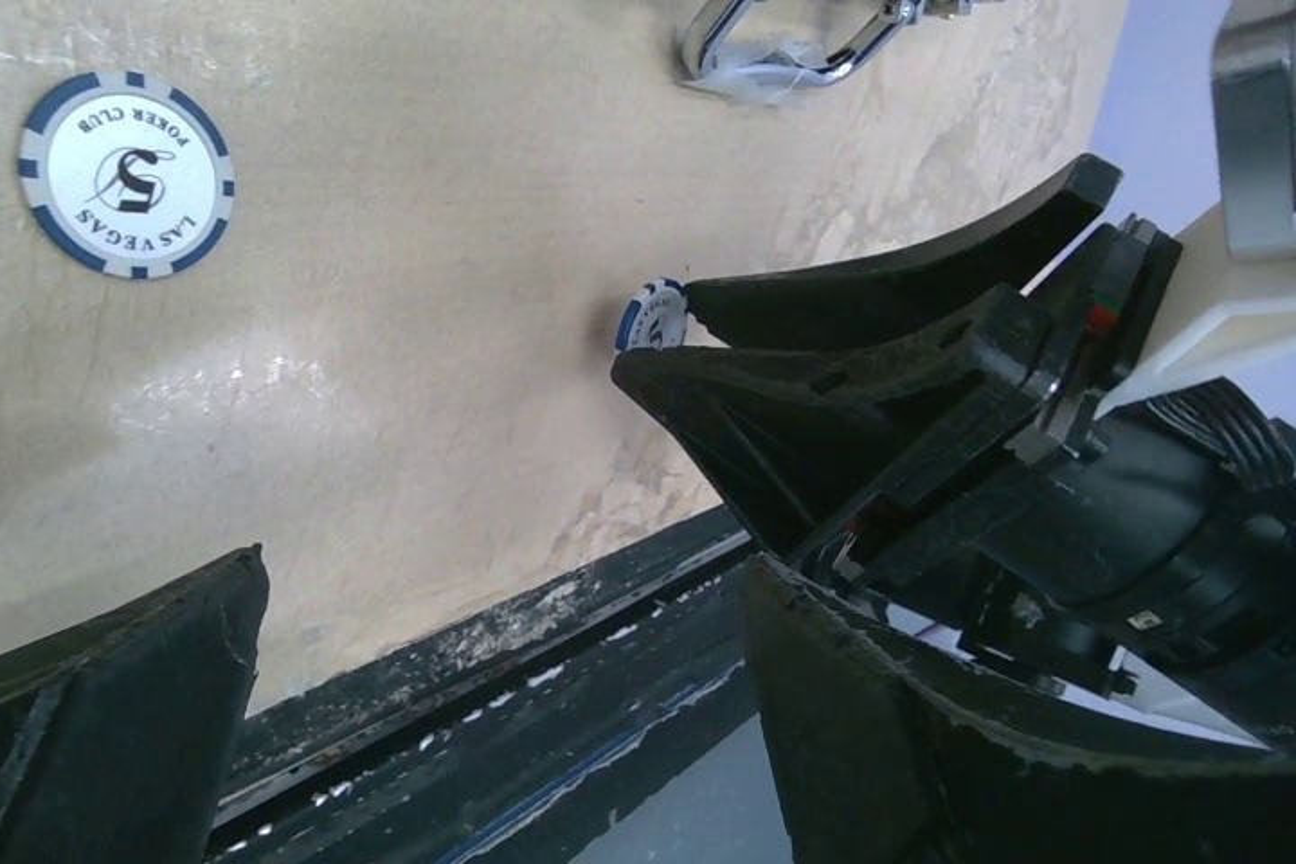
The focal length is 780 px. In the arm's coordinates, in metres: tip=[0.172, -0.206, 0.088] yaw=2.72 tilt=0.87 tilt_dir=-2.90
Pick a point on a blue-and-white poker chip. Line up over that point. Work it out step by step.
Blue-and-white poker chip: at (126, 175)
Where the gripper would land: (301, 452)
Gap right in the image ≈ -0.033 m
Gap up in the image ≈ 0.069 m
Image right, in the arm's axes = (cos(yaw), sin(yaw)) = (cos(2.72), sin(2.72)) = (-0.912, 0.409)
Image up, in the arm's axes = (-sin(yaw), cos(yaw)) = (-0.409, -0.912)
Move = gap right × image right + gap up × image up = -0.033 × (-0.912, 0.409) + 0.069 × (-0.409, -0.912) = (0.002, -0.076) m
New position = tip + move = (0.172, -0.206) + (0.002, -0.076) = (0.174, -0.282) m
Distance to move = √(0.002² + (-0.076)²) = 0.076 m
Lined up before the move (within 0.02 m)? 0.076 ≥ 0.02, so no
